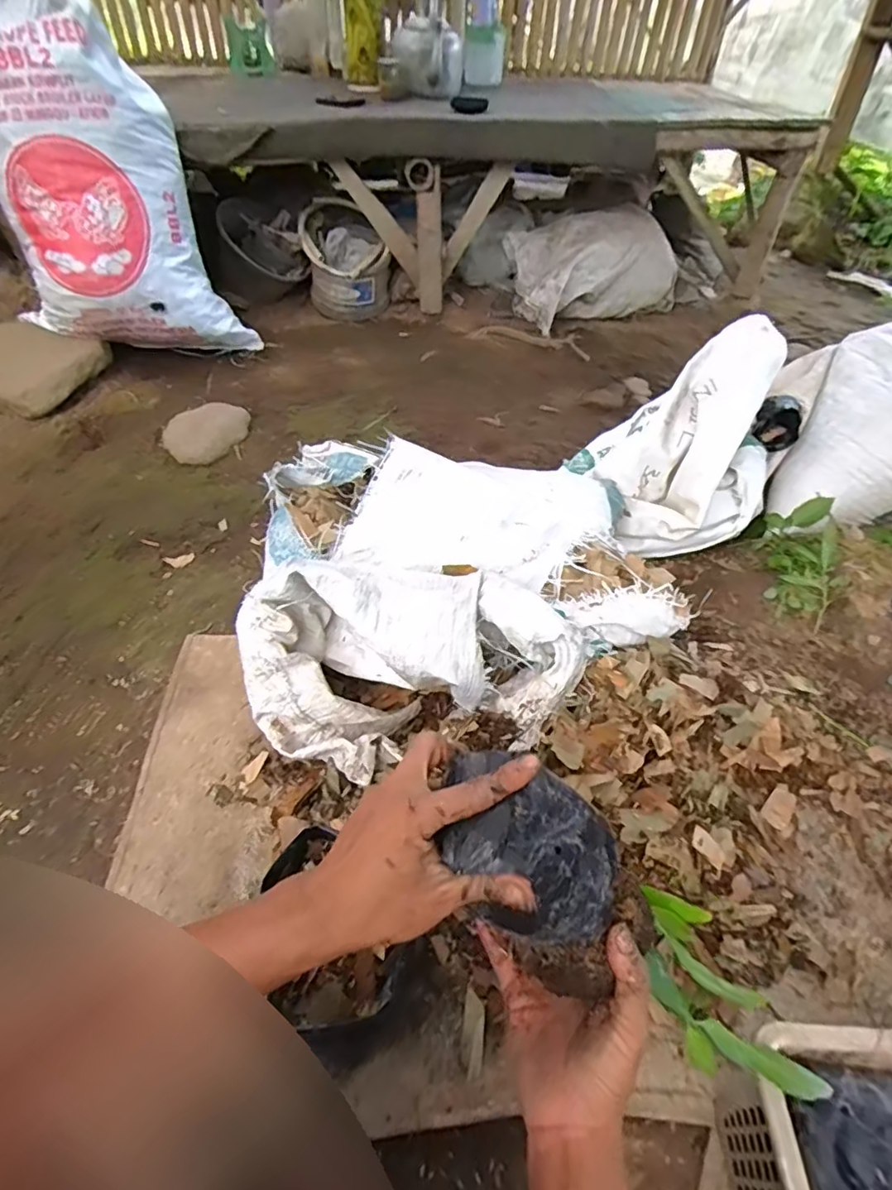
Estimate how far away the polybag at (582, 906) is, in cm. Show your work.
Endpoints: (454, 750), (827, 1098)
Actual span ≈ 35.7 cm
Apparent span = √((827 − 454)² + (1098 − 750)²) = 510 px
Focal length ≈ 550 px
Depth = focal length × actual span / apparent span = 550 × 35.7 / 510 = 38.5 cm
